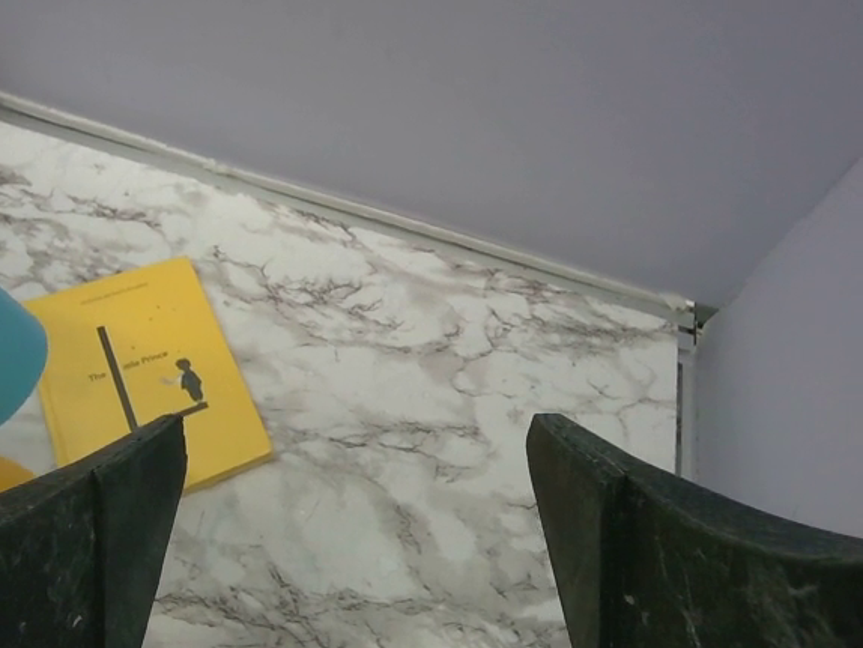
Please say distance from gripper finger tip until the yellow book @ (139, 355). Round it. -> The straight-line distance between the gripper tips and the yellow book @ (139, 355) is 15 inches.
